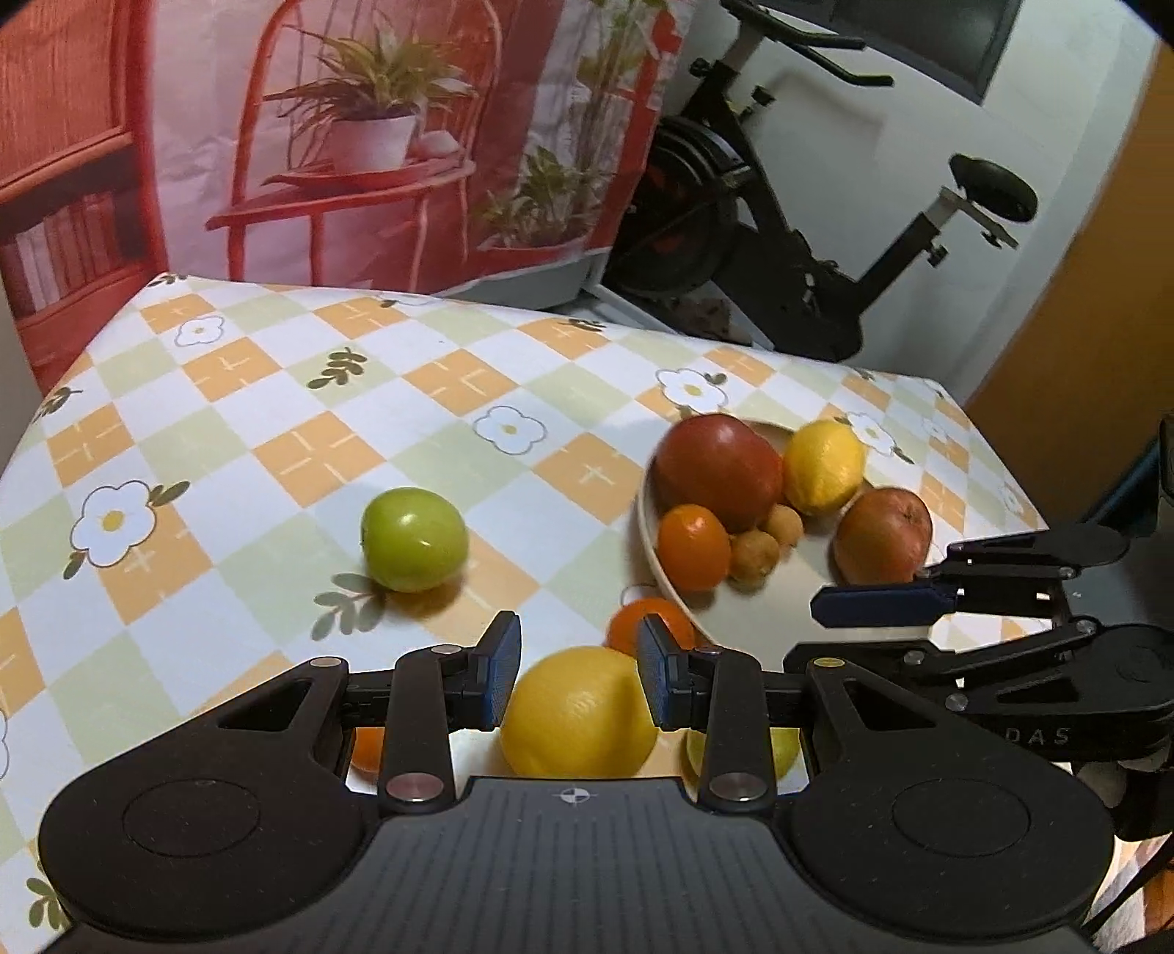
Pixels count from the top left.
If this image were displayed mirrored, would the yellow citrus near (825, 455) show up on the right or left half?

Left

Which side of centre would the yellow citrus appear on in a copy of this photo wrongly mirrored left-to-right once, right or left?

Left

